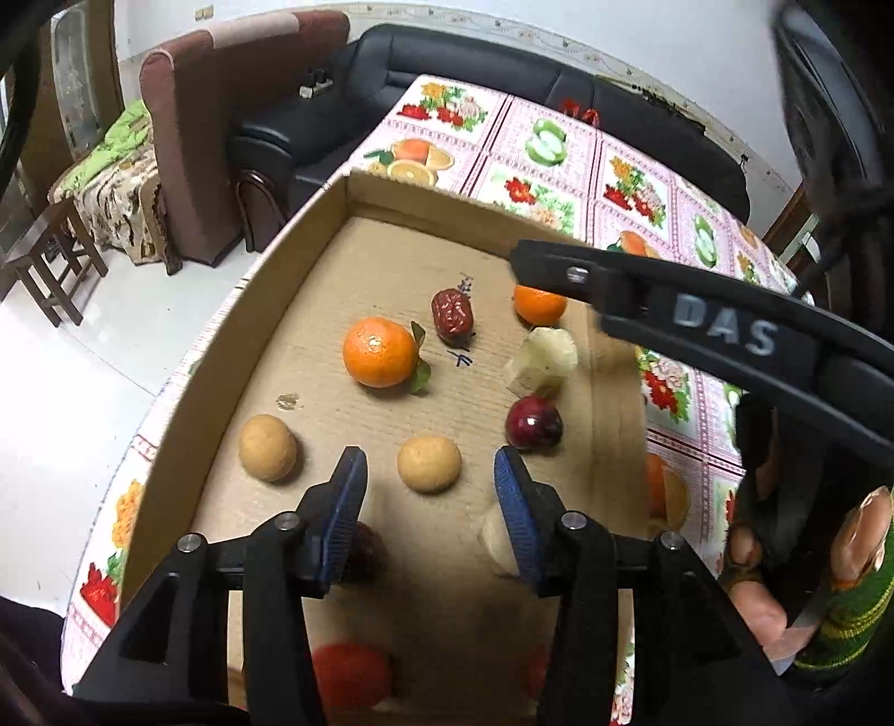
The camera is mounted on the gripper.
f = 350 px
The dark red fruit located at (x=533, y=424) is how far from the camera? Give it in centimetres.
15.5 centimetres from the camera.
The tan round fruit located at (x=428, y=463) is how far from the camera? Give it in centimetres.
14.0 centimetres from the camera.
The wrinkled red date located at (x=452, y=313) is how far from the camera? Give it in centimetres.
18.3 centimetres from the camera.
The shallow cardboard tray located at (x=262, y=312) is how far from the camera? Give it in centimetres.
16.4 centimetres from the camera.
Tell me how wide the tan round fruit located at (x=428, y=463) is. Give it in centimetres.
My estimate is 2.8 centimetres.
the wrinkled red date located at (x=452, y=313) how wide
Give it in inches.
0.8 inches wide.
